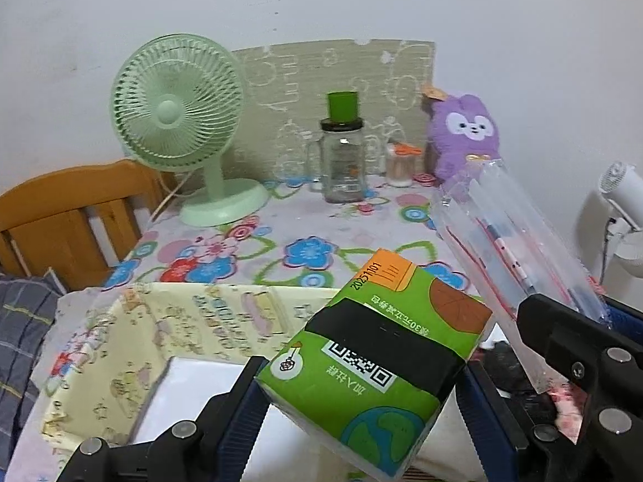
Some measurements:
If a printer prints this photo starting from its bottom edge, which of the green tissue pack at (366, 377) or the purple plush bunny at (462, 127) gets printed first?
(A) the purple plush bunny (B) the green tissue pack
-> (B)
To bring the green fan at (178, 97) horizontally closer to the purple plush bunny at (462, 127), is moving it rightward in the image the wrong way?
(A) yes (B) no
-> (B)
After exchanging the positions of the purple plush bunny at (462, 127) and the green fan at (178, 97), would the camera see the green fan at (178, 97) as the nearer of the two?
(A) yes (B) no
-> (B)
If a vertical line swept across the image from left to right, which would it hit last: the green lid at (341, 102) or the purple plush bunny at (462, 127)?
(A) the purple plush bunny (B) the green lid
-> (A)
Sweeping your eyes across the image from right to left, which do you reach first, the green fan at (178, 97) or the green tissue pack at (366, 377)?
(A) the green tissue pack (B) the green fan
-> (A)
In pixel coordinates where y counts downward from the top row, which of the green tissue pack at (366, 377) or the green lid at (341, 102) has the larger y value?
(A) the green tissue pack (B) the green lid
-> (A)
